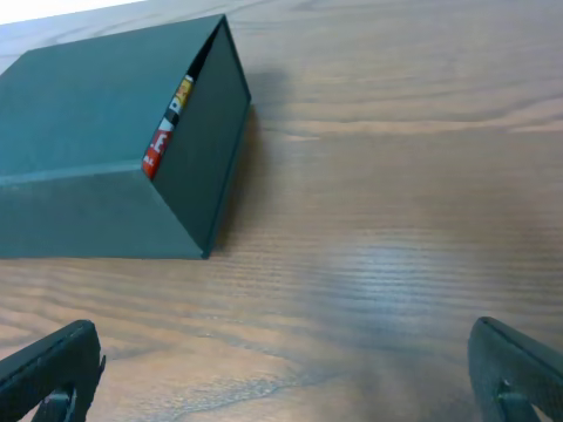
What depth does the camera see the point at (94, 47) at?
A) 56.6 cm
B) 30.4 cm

B

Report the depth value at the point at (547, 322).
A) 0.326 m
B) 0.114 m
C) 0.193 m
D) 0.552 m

C

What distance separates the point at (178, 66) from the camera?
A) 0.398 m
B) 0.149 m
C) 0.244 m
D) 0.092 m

C

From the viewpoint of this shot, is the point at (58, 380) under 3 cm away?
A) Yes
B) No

B

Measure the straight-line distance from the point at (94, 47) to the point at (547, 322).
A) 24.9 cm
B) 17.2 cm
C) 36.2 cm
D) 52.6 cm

C

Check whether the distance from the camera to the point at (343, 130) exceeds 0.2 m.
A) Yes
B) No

A

